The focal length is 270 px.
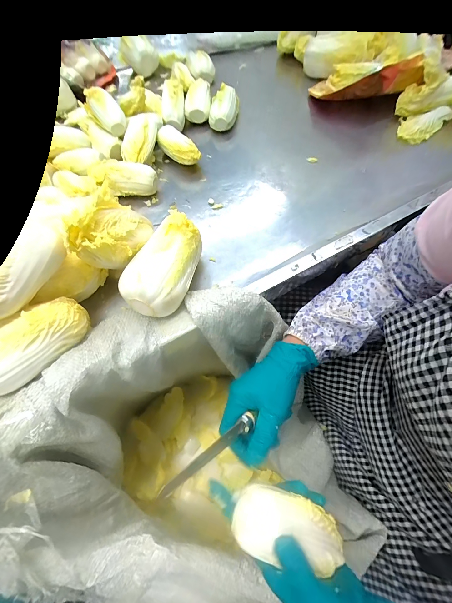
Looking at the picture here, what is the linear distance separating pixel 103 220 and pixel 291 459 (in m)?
0.44

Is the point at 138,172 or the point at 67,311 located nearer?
the point at 67,311

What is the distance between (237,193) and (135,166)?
0.561 feet

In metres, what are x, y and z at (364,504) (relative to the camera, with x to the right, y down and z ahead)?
(0.215, 0.315, 0.411)

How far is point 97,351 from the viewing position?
292mm

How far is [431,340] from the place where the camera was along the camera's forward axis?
22.3 centimetres

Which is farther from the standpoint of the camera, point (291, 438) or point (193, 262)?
point (291, 438)

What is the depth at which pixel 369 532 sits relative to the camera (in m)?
0.38

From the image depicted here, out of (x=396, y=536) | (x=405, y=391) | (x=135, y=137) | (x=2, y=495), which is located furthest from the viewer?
(x=135, y=137)

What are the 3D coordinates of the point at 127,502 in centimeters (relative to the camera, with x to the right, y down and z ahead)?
(-15.3, 31.0, 40.9)

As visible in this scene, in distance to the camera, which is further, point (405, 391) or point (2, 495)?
point (2, 495)

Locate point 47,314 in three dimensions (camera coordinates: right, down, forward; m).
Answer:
(-0.196, 0.014, 0.291)

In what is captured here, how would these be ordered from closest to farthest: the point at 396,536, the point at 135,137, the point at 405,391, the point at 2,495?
the point at 405,391 < the point at 2,495 < the point at 396,536 < the point at 135,137

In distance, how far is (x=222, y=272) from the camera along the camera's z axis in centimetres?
38.3

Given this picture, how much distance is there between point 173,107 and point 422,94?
1.494 feet

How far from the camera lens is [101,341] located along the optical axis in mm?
302

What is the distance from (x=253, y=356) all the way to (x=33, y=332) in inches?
11.38

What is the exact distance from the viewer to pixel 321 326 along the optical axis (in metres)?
0.32

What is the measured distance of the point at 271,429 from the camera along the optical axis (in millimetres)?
272

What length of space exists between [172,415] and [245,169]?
498 millimetres

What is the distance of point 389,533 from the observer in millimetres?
375

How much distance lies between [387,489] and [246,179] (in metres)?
0.52

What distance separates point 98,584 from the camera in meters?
0.28
